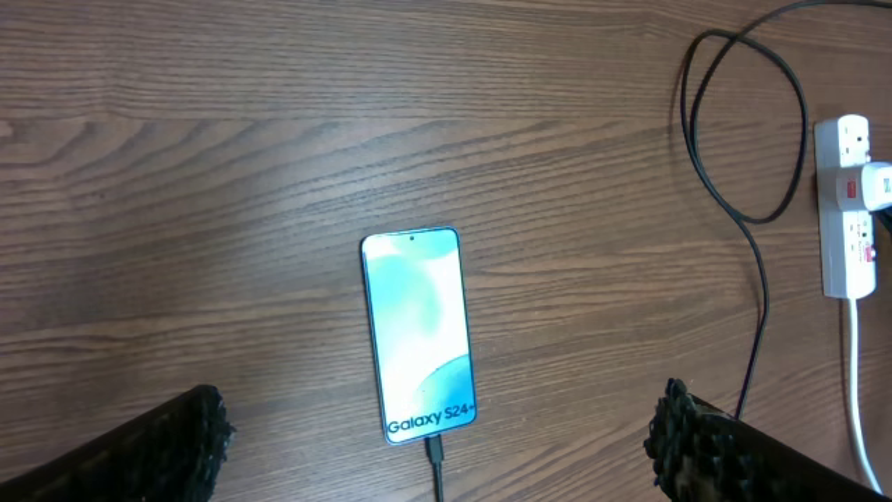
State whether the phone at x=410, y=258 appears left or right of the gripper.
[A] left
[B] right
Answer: A
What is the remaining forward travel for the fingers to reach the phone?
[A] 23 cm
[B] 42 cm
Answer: A
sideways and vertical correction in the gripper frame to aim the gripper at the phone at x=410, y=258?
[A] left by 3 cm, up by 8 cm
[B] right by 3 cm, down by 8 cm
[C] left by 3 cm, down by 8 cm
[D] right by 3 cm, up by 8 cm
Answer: C
